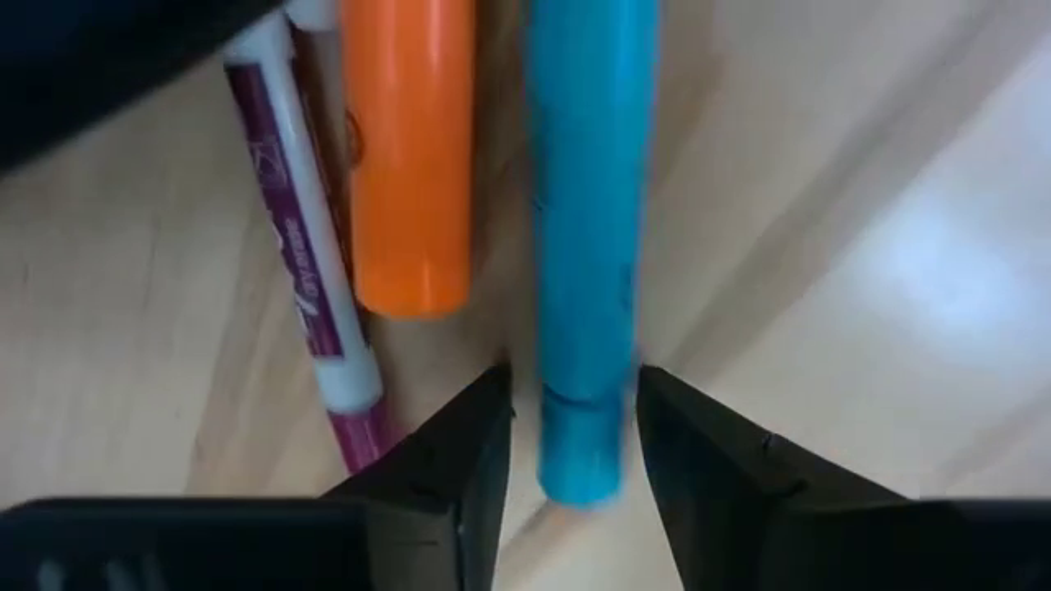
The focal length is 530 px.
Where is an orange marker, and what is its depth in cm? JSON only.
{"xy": [406, 35], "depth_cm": 7.1}
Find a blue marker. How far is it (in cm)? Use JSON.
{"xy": [593, 35], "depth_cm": 7.0}
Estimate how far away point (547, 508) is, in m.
0.137
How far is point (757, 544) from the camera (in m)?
0.063
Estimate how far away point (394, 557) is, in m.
0.040
